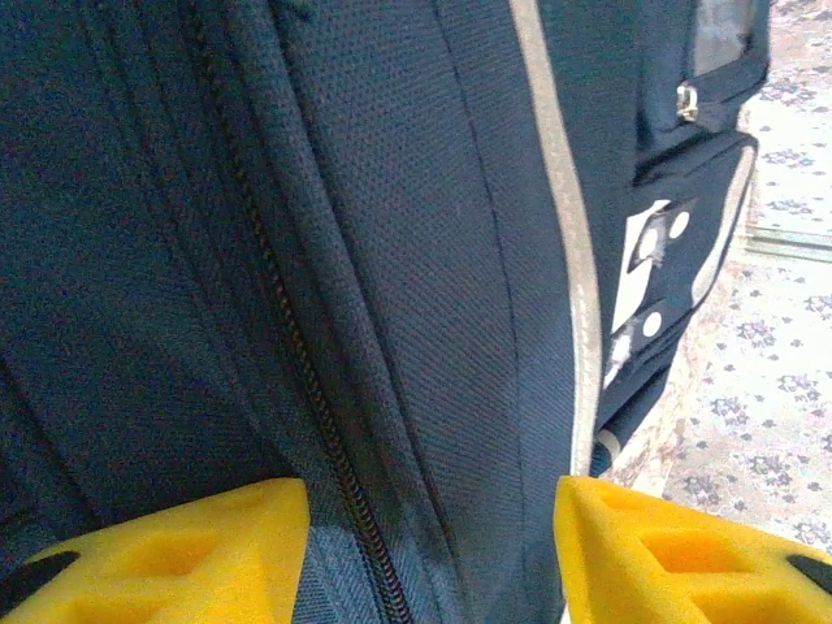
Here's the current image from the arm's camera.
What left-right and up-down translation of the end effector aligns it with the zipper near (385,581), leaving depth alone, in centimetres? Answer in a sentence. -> To line the gripper up with the zipper near (385,581), it should move 0.7 centimetres to the left and 1.3 centimetres down.
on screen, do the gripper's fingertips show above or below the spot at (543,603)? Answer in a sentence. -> In the image, the gripper's fingertips are above the spot at (543,603).
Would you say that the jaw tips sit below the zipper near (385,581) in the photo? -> No.
